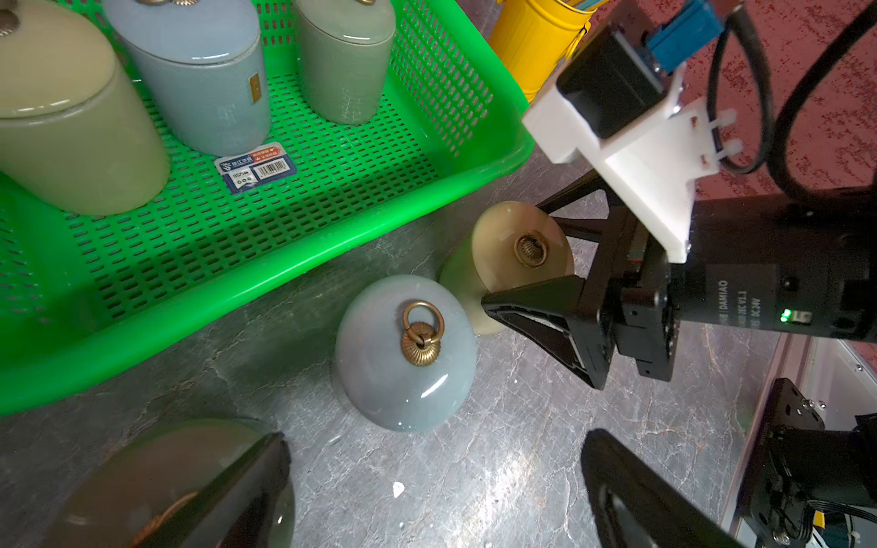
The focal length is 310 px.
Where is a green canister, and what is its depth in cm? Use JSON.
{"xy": [345, 31], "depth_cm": 23.2}
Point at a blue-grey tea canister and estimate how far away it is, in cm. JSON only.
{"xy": [193, 42], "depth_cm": 18.3}
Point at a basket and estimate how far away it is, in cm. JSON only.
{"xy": [117, 284], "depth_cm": 20.1}
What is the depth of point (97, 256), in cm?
20.3
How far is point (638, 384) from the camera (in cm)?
32.4
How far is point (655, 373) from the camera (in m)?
0.152
